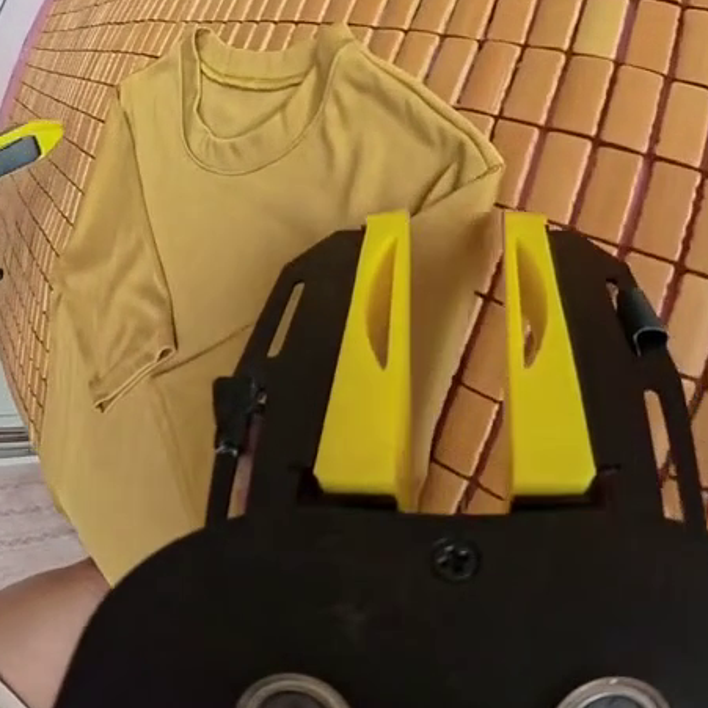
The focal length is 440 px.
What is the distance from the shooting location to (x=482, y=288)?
0.192 meters

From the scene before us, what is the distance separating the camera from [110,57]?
0.430 meters

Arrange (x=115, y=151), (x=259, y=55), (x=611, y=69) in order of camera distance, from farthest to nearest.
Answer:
(x=115, y=151) → (x=259, y=55) → (x=611, y=69)

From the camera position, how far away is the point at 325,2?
23.6 cm

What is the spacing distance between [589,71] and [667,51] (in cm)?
4.0

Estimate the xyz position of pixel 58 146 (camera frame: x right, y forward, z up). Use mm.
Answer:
(-422, 504, 242)

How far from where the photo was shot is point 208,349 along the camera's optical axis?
305 millimetres

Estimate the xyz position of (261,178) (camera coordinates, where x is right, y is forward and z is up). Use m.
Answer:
(-0.063, 0.270, 0.109)

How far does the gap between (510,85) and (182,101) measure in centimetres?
28.4

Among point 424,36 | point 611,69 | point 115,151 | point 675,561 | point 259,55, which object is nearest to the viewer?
point 675,561

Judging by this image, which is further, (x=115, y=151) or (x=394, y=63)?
(x=115, y=151)

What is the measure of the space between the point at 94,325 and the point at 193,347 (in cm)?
16.9

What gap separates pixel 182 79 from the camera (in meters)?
0.325

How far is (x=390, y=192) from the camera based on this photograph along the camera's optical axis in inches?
8.45

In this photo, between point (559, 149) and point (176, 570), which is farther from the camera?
point (559, 149)

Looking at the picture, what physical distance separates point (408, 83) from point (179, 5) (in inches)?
13.28

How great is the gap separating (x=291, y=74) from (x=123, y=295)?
9.48 inches

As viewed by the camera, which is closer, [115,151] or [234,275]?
[234,275]

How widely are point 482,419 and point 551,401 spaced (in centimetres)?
13.0

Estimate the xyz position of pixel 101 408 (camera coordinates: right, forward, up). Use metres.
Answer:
(-0.243, 0.408, -0.065)

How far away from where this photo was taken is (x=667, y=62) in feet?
0.427

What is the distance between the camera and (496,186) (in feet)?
0.585

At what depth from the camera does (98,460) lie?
1.392 feet
